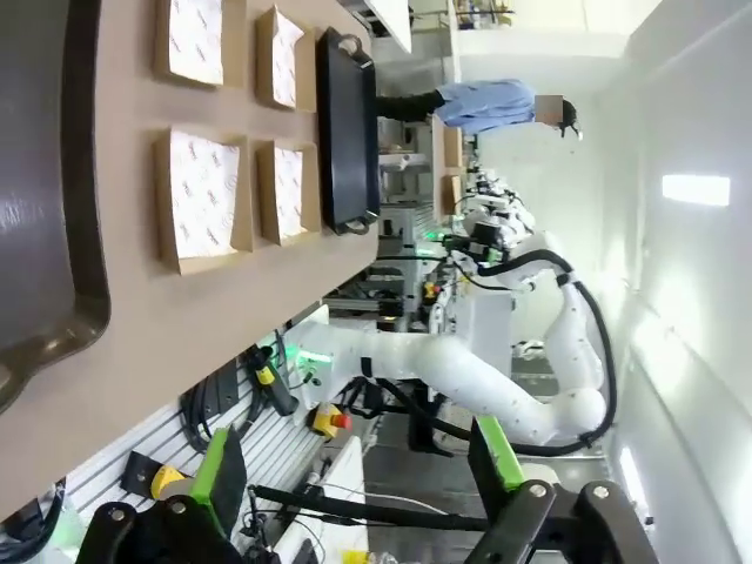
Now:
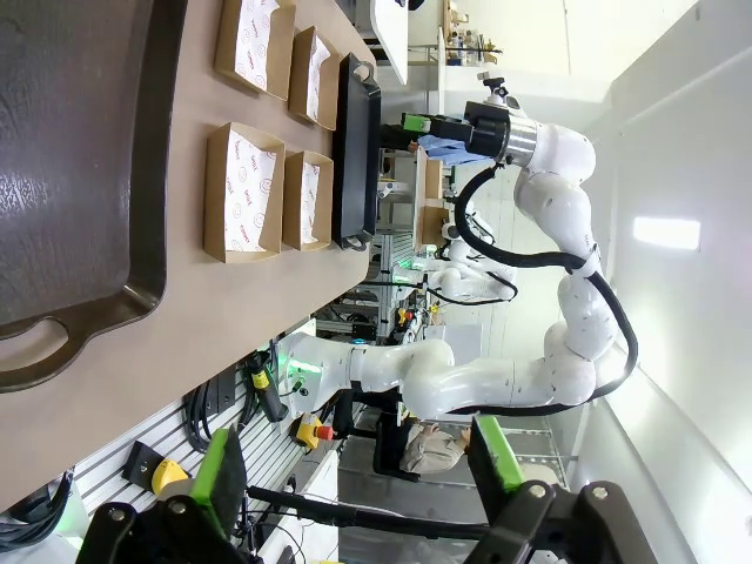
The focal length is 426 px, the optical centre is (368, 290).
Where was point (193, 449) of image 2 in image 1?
[196, 452]
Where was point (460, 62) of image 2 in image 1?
[472, 26]
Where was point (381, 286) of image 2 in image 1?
[405, 260]
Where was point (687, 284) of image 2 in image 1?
[719, 245]
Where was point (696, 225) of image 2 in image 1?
[726, 180]
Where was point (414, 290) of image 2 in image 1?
[439, 263]
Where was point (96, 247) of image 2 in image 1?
[33, 281]
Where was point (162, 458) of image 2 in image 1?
[160, 466]
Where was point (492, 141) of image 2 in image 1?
moved
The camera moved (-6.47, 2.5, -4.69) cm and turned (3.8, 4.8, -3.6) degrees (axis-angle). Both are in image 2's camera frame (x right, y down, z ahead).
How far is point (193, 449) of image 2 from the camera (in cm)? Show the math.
Same point in image 1: (196, 452)
Lens distortion: too large to triangulate
Depth by eye ≈ 64.1 cm
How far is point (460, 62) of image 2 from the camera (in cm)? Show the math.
Same point in image 1: (472, 26)
Lens distortion: too large to triangulate
Depth by eye ≈ 422.8 cm
